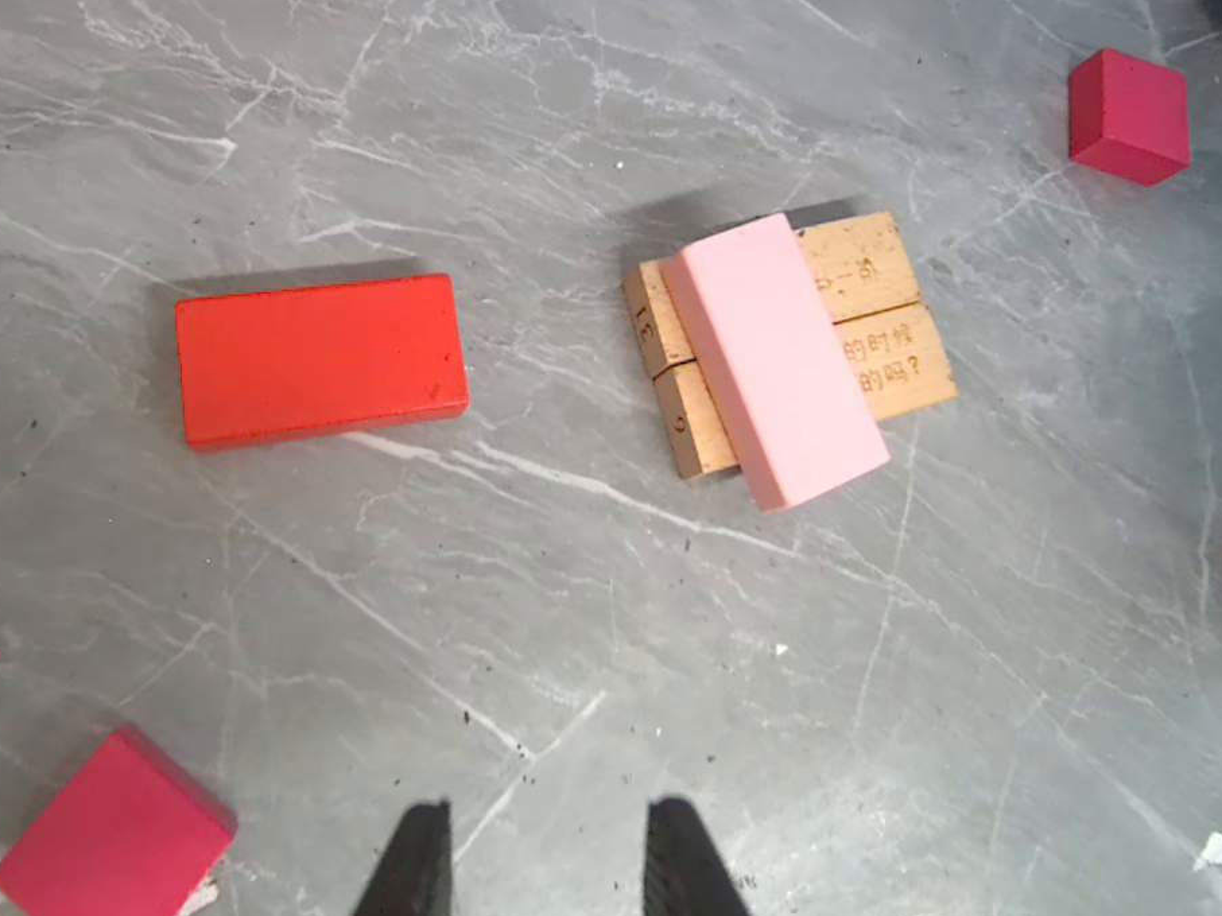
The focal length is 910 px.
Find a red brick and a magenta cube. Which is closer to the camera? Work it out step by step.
Red brick: at (317, 356), depth ~ 19.8 cm
Magenta cube: at (115, 854), depth ~ 16.7 cm
Compare the depths: 16.7 < 19.8
Closer: magenta cube
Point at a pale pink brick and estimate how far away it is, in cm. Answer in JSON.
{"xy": [775, 369], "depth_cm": 20.7}
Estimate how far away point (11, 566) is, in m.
0.19
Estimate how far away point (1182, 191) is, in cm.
28.9
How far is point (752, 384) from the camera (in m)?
0.20
